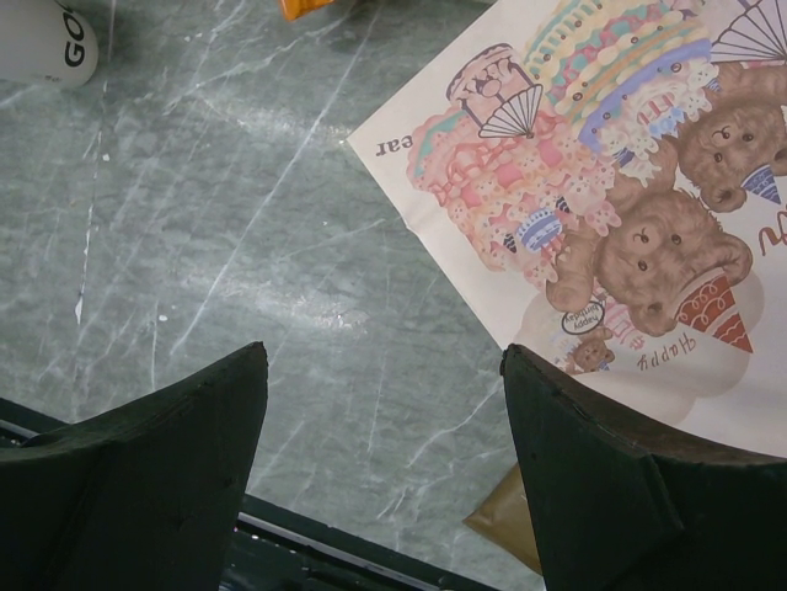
1. how much do we shift the wrist sideways to center the fingers on the brown cardboard cup carrier
Reply in plain English.
Roughly 7.7 cm right.
2. How far off is the brown cardboard cup carrier from whoever took this picture? Reply in plain English.
I'd estimate 34.9 cm.
